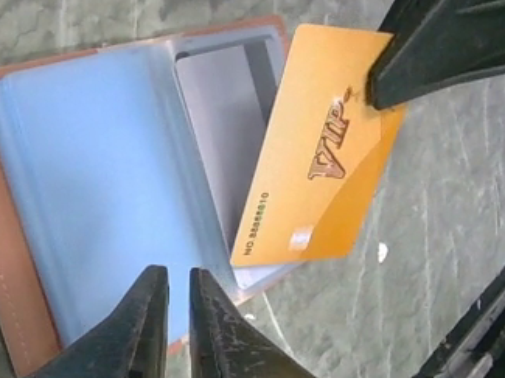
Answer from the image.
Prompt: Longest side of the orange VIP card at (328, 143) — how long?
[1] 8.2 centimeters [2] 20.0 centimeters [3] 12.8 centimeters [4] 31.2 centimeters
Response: [1] 8.2 centimeters

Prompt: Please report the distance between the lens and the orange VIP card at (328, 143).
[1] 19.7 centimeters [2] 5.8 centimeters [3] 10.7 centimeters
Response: [1] 19.7 centimeters

